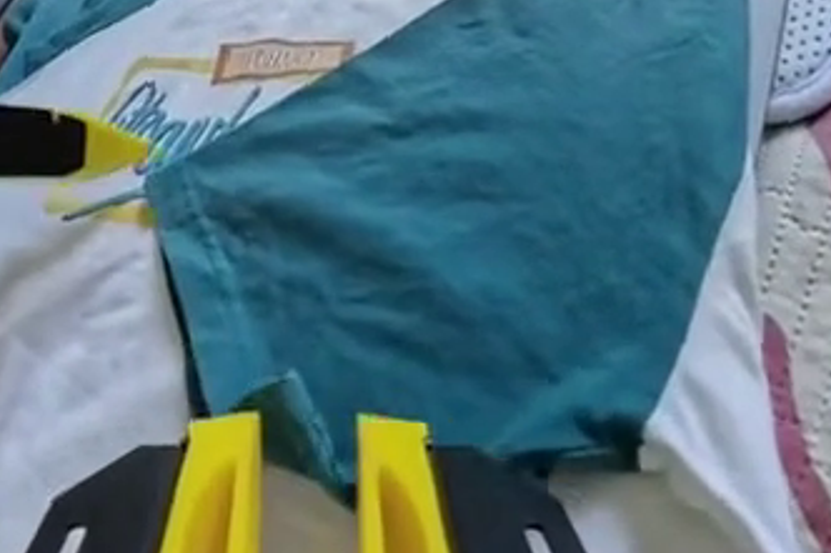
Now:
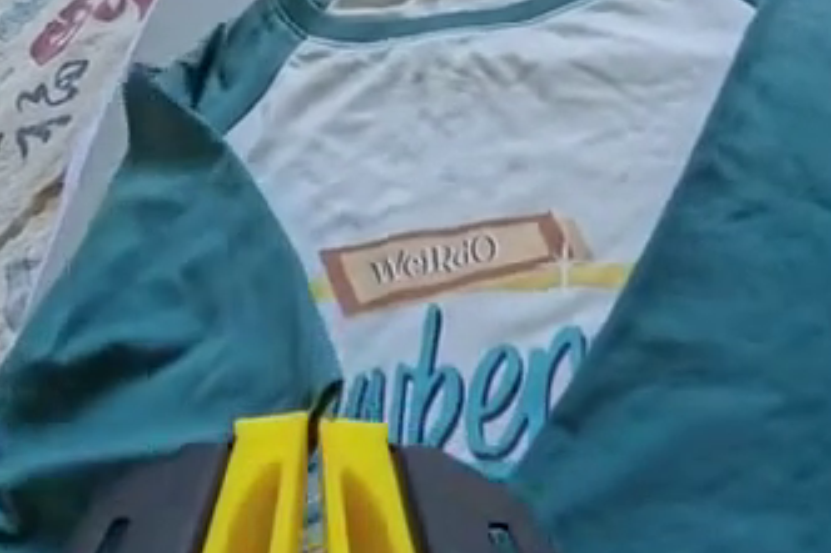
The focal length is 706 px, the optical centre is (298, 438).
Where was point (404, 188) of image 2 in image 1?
[289, 11]
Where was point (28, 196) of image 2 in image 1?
out of view
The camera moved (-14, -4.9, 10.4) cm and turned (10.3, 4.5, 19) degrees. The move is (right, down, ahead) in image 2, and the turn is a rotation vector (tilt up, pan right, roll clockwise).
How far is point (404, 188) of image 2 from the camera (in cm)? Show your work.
Same point in image 1: (289, 11)
Lens distortion: too large to triangulate
Estimated depth ≈ 27.0 cm
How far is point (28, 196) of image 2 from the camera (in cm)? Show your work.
Same point in image 1: out of view, so can't triangulate
Estimated depth ≈ 52.7 cm
